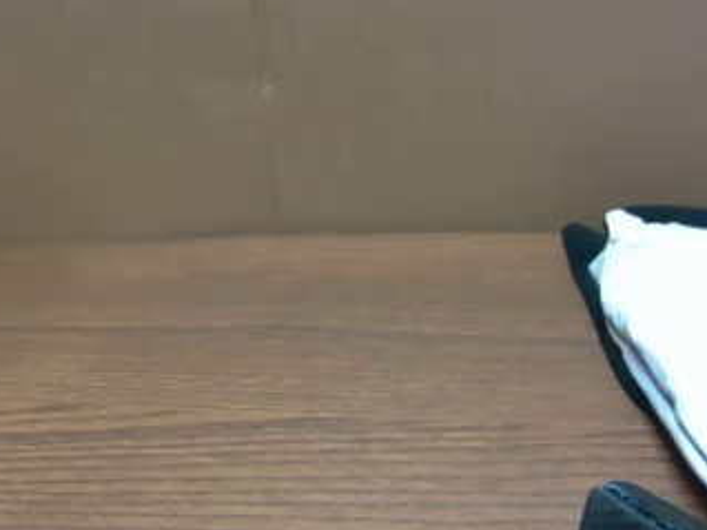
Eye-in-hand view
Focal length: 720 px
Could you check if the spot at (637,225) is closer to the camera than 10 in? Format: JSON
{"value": false}
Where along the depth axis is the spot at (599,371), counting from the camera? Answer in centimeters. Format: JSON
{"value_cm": 45.3}
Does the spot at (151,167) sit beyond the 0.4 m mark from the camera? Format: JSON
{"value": true}
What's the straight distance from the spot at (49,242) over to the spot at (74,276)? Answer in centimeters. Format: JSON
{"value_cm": 9.0}
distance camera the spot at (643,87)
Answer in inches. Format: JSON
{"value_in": 23.1}
